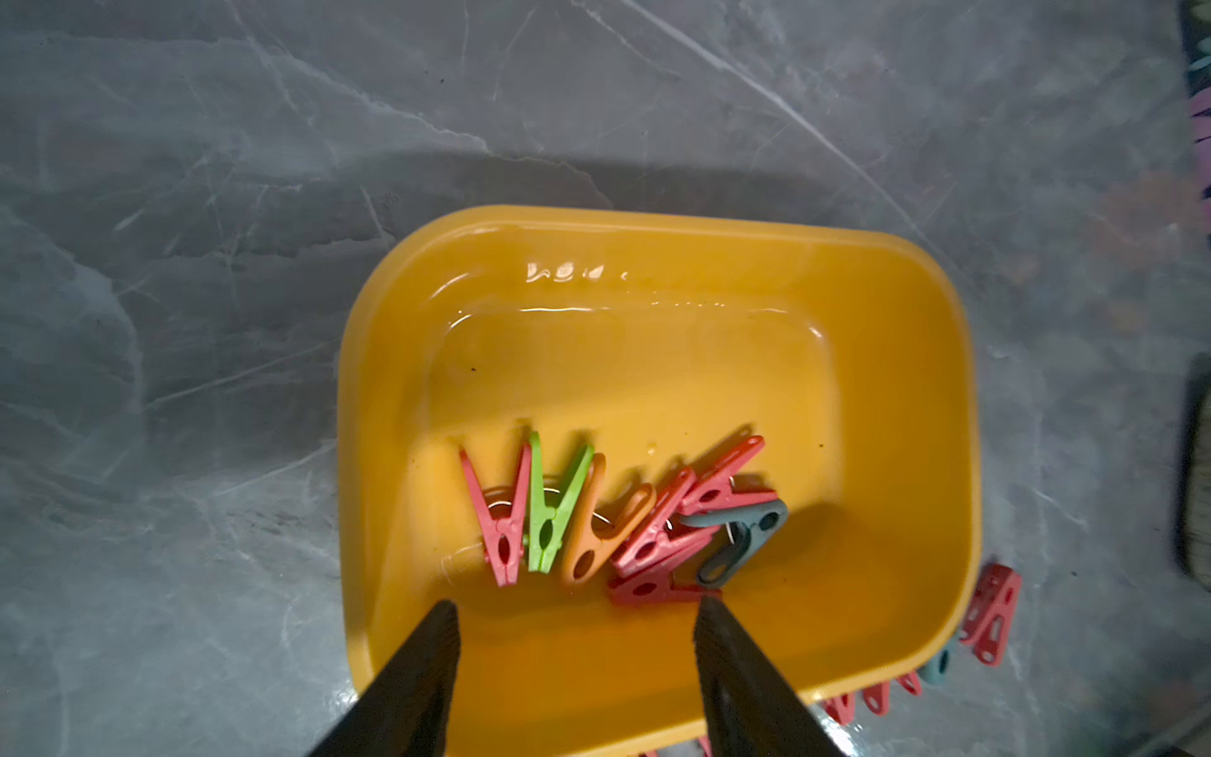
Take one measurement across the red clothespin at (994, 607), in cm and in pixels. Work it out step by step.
Physical size ≈ 5.5 cm
Edge pixels: (976, 655), (1010, 568)
Size in the image = sqrt((1010 - 976)^2 + (655 - 568)^2) = 93 px
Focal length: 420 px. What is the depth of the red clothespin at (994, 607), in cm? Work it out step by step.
Distance = focal length * physical size / size in the image = 420 * 5.5 / 93 = 24.8 cm
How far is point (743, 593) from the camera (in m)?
0.204
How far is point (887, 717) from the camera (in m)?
0.244
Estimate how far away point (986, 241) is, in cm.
28.4
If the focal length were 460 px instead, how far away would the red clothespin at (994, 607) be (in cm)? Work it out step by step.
Distance = focal length * physical size / size in the image = 460 * 5.5 / 93 = 27.2 cm
